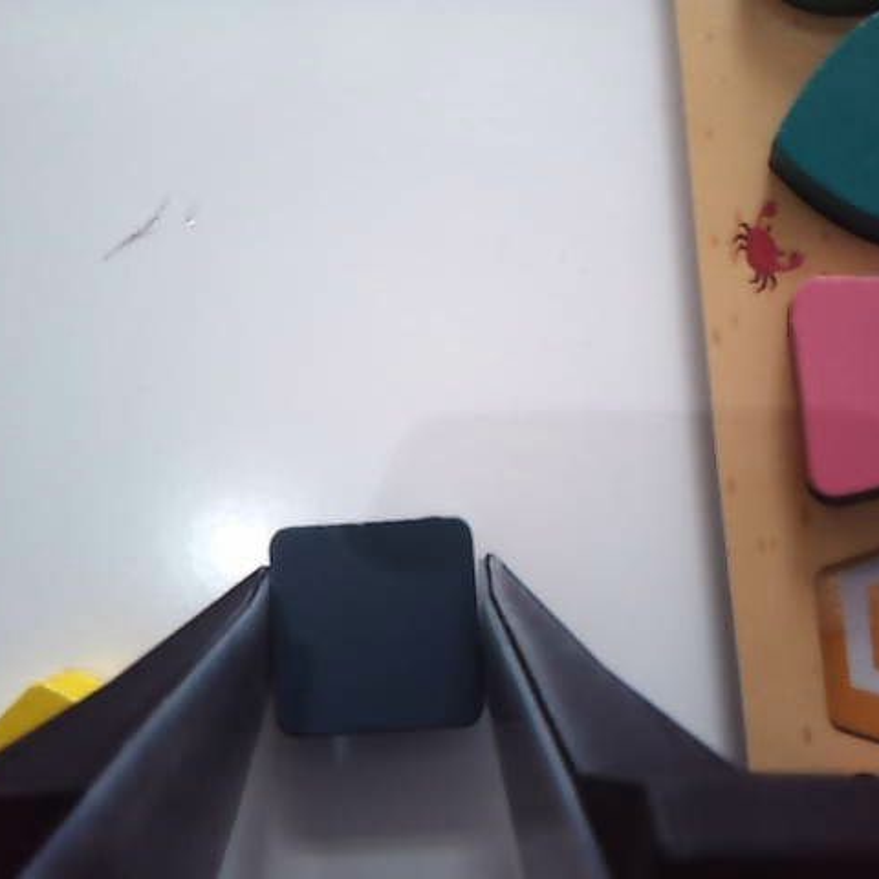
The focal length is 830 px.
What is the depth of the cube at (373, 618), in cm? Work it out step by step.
Actual span ≈ 2.9 cm
Endpoints: (367, 522), (381, 730)
Apparent span = sqrt((381 - 367)^2 + (730 - 522)^2) = 208 px
Depth = focal length * actual span / apparent span = 830 * 2.9 / 208 = 11.6 cm
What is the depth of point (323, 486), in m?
0.134
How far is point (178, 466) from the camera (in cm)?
13.5
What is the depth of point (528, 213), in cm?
13.7
